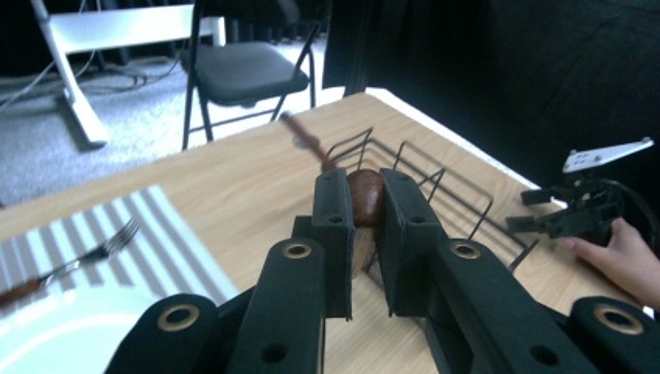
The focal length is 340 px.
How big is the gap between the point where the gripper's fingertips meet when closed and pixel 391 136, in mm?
559

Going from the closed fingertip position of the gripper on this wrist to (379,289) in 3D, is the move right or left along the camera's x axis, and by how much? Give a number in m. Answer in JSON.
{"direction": "right", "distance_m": 0.048}

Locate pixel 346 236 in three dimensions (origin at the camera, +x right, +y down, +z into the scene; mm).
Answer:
(4, 11, 76)

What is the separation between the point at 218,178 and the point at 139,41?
5.039ft

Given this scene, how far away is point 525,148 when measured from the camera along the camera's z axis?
52.20 inches

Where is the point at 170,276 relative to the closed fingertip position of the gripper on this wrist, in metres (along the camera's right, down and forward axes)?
(-0.187, 0.092, 0.261)

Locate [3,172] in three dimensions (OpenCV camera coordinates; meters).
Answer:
(-1.223, -0.057, 1.259)

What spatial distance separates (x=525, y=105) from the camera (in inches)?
50.21

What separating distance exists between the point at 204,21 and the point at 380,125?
1539 mm

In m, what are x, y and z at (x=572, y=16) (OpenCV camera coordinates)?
(0.783, -0.553, 1.084)

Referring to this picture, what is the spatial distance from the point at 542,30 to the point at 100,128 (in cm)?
178.1

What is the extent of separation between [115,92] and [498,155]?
189.3cm

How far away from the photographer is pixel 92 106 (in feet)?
5.352

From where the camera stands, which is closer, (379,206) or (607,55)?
(379,206)

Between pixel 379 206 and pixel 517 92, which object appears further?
pixel 517 92

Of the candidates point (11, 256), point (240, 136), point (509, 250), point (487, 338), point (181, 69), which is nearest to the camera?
point (487, 338)

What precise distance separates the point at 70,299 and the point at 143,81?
1.861 m

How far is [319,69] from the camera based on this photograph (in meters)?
2.109

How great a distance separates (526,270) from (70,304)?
0.527m

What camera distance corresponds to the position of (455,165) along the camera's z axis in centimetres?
60.7

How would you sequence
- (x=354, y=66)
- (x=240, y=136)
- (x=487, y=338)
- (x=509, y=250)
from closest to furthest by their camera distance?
(x=487, y=338) → (x=509, y=250) → (x=240, y=136) → (x=354, y=66)

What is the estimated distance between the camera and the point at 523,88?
4.131ft

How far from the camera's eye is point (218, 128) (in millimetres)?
1562

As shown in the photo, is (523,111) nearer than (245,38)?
Yes

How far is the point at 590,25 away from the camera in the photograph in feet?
3.459

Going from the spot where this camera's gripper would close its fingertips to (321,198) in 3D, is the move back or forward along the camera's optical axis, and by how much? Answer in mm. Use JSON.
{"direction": "back", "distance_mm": 24}

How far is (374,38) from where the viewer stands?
155.7 cm
